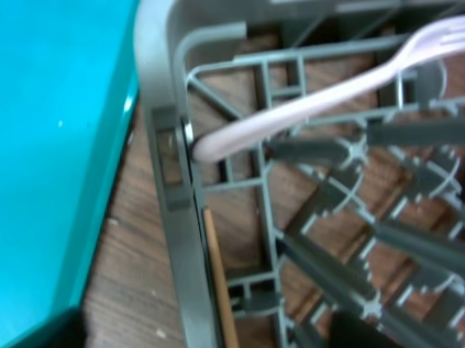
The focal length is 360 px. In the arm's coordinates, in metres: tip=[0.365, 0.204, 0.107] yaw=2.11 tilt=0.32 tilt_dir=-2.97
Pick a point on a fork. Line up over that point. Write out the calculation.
Fork: at (455, 34)
Going straight down, the gripper lands at: (202, 309)
Error right in the picture ≈ 0.127 m
Error up in the picture ≈ 0.102 m
Picture right, in the arm's axes = (cos(yaw), sin(yaw)) = (cos(2.11), sin(2.11)) = (-0.513, 0.858)
Picture up, in the arm's axes = (-sin(yaw), cos(yaw)) = (-0.858, -0.513)
Move = error right × picture right + error up × picture up = 0.127 × (-0.513, 0.858) + 0.102 × (-0.858, -0.513) = (-0.153, 0.057) m
New position = tip + move = (0.365, 0.204) + (-0.153, 0.057) = (0.212, 0.261) m
Distance to move = √((-0.153)² + 0.057²) = 0.163 m
Lined up to begin with (within 0.02 m)? 0.163 ≥ 0.02, so no
